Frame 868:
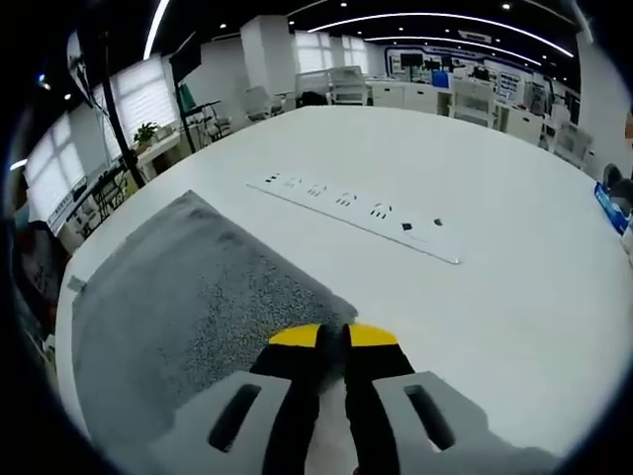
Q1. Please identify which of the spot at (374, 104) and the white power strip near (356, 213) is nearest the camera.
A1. The white power strip near (356, 213)

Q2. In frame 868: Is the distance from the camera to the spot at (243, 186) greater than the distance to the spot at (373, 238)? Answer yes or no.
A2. Yes

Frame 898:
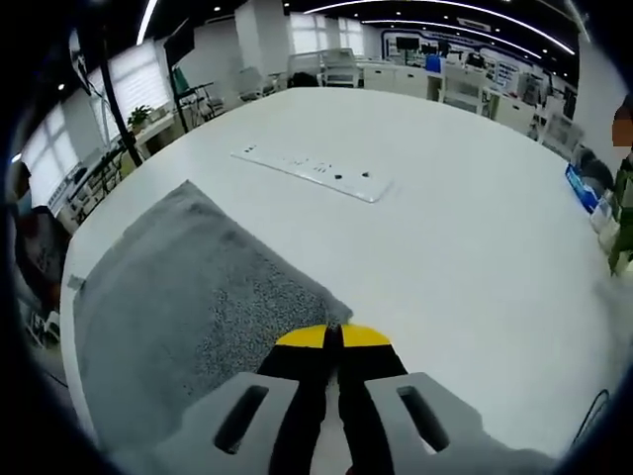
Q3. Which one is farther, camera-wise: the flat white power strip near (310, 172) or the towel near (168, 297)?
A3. The flat white power strip

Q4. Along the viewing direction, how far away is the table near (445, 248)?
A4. Roughly 174 millimetres

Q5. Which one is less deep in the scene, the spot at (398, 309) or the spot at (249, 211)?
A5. The spot at (398, 309)

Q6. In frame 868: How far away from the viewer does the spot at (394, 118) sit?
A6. Roughly 527 millimetres

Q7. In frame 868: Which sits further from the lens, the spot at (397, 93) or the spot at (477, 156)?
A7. The spot at (397, 93)

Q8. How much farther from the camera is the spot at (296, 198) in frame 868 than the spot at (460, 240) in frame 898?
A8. 77 millimetres

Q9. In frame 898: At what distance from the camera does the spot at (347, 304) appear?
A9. Roughly 151 millimetres

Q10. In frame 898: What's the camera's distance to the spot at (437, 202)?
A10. Roughly 215 millimetres

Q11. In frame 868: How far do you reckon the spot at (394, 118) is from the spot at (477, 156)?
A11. Roughly 306 millimetres

